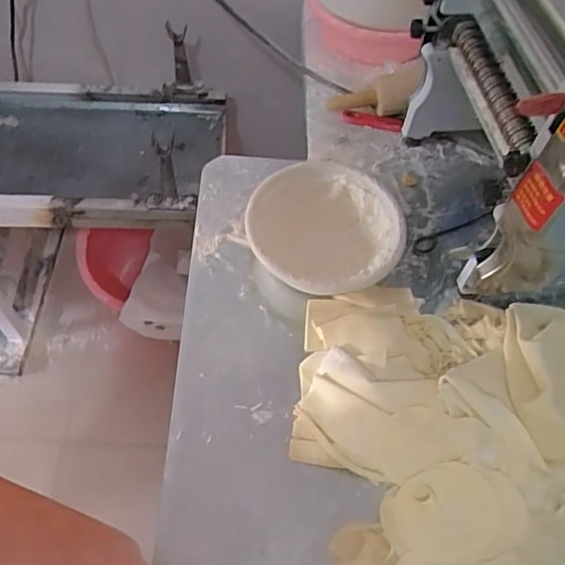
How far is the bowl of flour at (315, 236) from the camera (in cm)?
69.9
